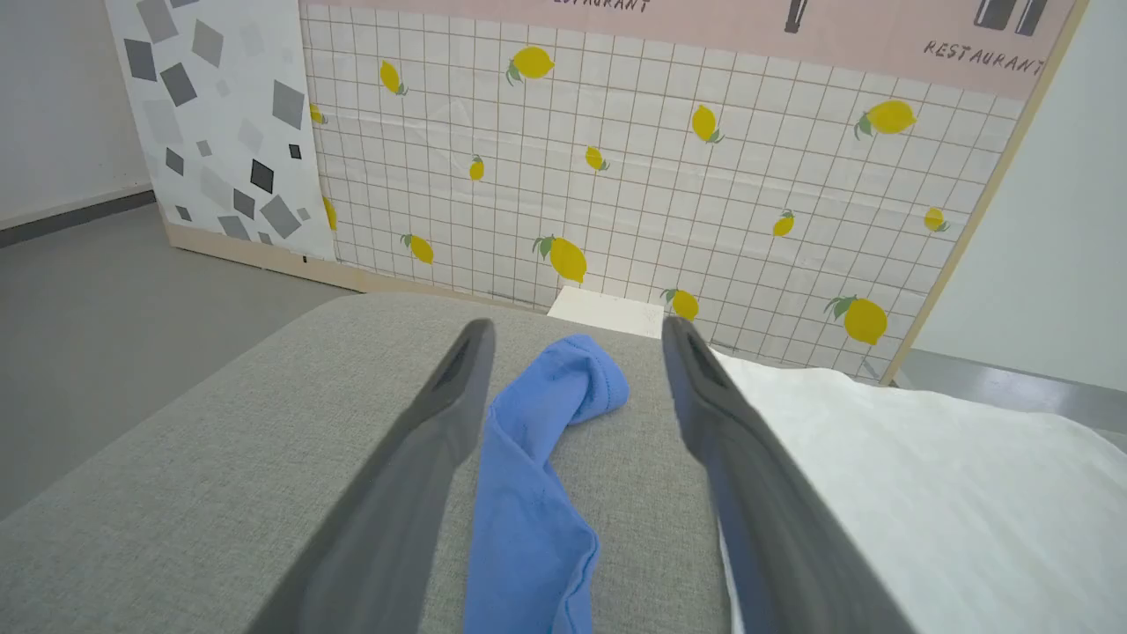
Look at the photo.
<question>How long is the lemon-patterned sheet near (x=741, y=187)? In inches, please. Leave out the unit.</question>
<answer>49.3</answer>
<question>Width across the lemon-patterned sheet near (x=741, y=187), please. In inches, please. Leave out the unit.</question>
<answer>18.4</answer>
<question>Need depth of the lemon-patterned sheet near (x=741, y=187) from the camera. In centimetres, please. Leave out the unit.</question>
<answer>77.7</answer>
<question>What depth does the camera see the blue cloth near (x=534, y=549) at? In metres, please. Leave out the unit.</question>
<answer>0.200</answer>
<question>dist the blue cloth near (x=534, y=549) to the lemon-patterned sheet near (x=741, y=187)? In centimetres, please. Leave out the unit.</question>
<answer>74.2</answer>
